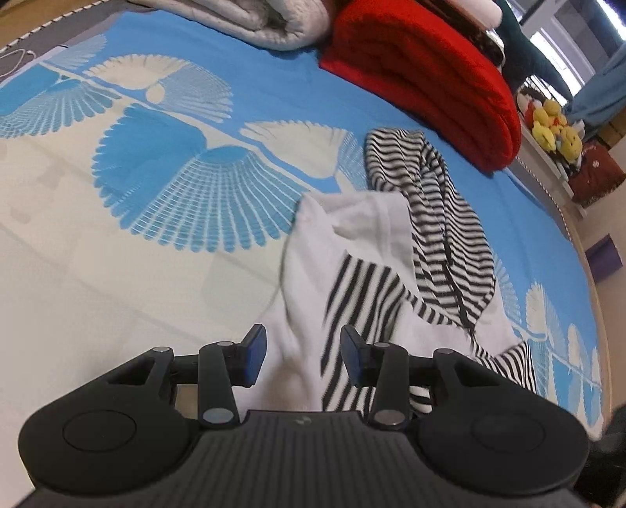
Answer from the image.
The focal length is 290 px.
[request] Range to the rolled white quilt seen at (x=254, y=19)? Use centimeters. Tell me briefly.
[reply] The depth is 45.2 centimetres.
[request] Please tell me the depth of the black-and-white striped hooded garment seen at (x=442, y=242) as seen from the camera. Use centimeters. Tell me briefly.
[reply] 38.1 centimetres, roughly.
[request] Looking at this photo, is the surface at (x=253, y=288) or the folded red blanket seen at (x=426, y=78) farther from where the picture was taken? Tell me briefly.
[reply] It's the folded red blanket seen at (x=426, y=78).
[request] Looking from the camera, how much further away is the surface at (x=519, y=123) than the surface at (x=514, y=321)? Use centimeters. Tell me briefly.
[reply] Around 9.6 centimetres, I think.
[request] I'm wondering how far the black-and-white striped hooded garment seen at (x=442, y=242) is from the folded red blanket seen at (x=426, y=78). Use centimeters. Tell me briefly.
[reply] Straight line: 41.0 centimetres.
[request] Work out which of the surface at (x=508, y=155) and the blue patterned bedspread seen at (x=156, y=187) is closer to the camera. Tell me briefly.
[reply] Going with the blue patterned bedspread seen at (x=156, y=187).
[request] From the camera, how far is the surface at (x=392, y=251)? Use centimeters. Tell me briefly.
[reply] Around 33.1 centimetres.
